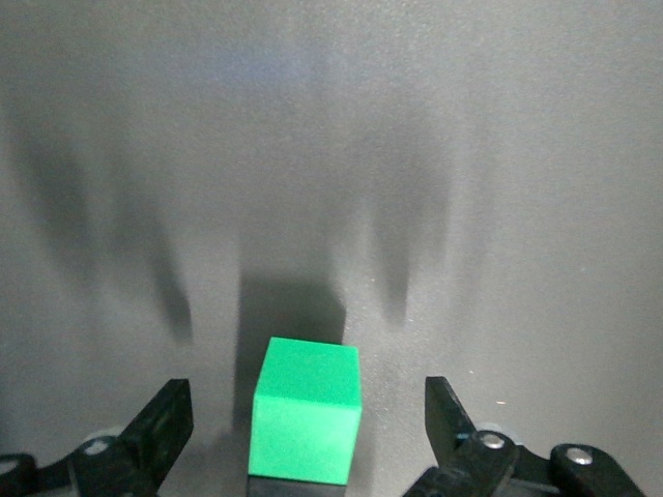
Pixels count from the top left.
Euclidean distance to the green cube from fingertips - 3.2 cm
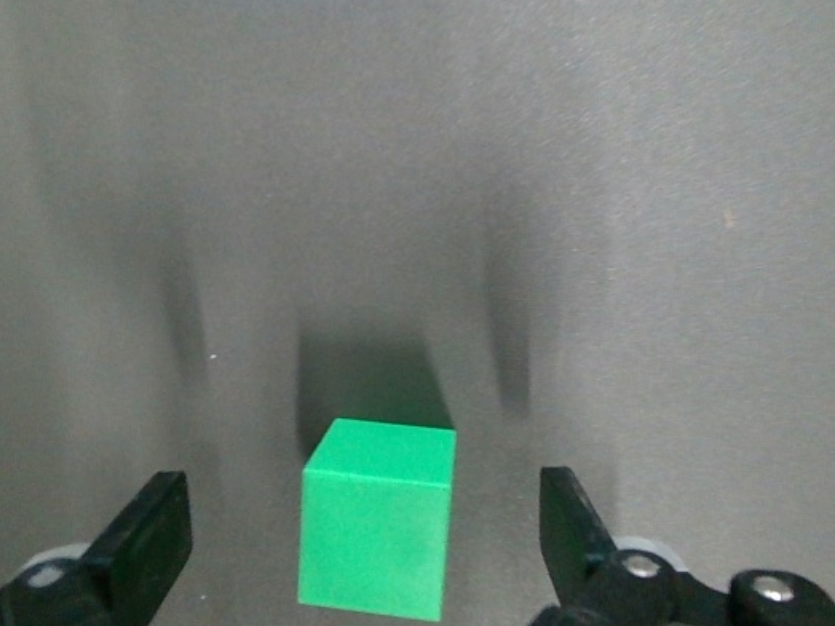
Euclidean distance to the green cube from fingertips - 2.7 cm
